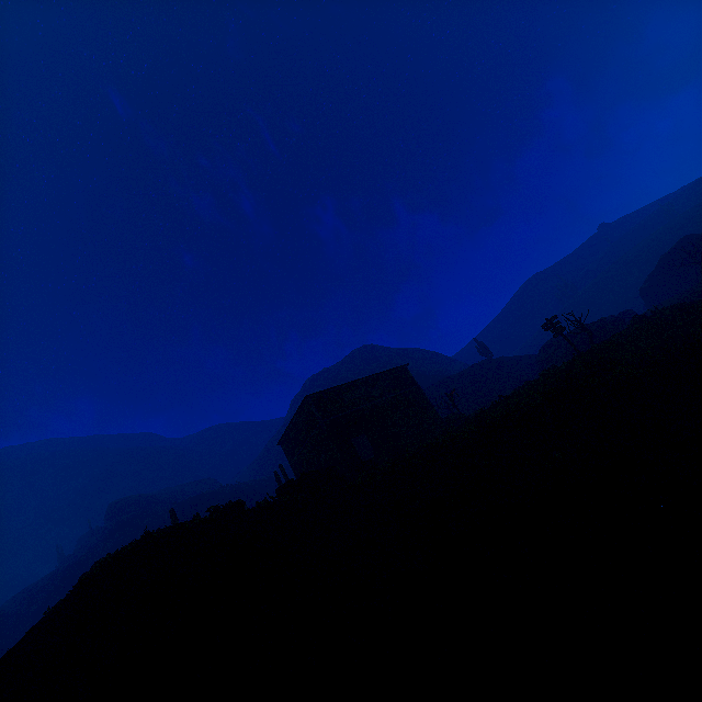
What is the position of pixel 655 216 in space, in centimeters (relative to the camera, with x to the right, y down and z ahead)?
(6498, -2869, 7494)

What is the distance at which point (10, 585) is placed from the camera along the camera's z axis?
59.0m

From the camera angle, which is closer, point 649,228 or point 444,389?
point 444,389

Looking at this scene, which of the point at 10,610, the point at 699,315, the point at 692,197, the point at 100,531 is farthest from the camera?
the point at 692,197

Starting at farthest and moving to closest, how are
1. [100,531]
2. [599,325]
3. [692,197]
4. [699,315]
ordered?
[692,197], [100,531], [599,325], [699,315]

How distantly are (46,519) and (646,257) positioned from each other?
122 meters

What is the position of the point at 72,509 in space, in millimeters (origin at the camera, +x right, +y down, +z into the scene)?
(-58028, 33077, 73250)

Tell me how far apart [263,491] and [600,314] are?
6399cm

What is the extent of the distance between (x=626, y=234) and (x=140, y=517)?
10786 cm

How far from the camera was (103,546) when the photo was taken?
45.0 metres

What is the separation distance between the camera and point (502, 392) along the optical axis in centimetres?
4169

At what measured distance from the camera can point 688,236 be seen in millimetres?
41188

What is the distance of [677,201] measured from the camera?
73.4m

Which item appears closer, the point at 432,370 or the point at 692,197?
the point at 432,370

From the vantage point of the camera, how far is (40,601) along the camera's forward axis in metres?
41.2

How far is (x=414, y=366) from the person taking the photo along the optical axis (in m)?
63.1

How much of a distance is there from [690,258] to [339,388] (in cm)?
3768

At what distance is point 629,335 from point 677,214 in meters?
67.5

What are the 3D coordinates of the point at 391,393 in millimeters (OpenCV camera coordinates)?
(3213, 3389, 28172)

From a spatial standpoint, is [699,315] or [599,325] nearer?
[699,315]

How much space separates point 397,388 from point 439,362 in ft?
141

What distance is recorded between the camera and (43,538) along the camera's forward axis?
66500mm

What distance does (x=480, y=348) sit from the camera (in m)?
51.7
